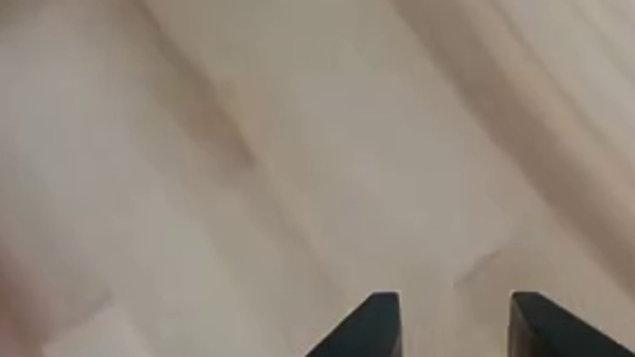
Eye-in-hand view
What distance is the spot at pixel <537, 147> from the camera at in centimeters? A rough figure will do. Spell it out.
Thirty-eight centimetres.
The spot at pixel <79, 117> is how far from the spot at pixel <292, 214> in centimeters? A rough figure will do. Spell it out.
Twelve centimetres.
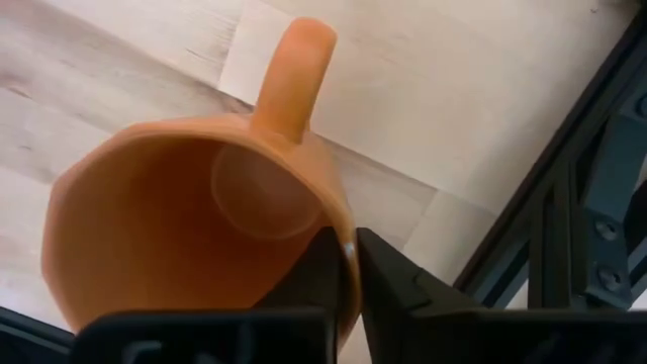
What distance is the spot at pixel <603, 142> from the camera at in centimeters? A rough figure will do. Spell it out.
Thirteen centimetres.
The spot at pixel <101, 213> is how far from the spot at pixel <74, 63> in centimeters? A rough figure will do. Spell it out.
Eleven centimetres.
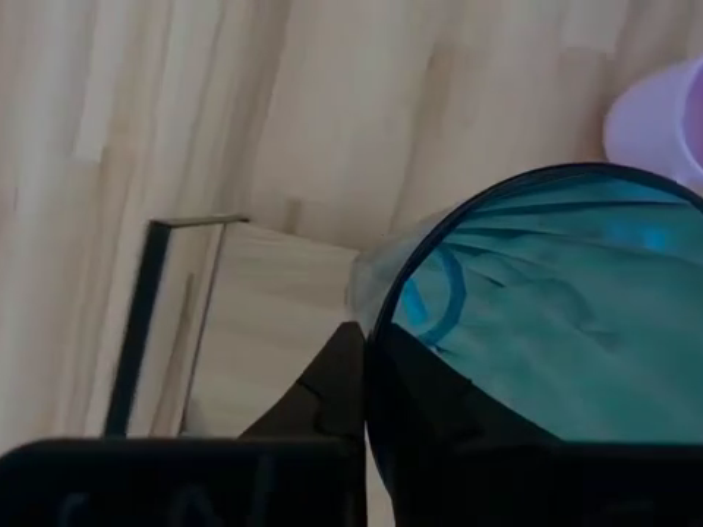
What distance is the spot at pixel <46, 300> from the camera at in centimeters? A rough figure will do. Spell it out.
Thirty-seven centimetres.
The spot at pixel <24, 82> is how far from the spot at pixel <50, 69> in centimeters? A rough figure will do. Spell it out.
Two centimetres.
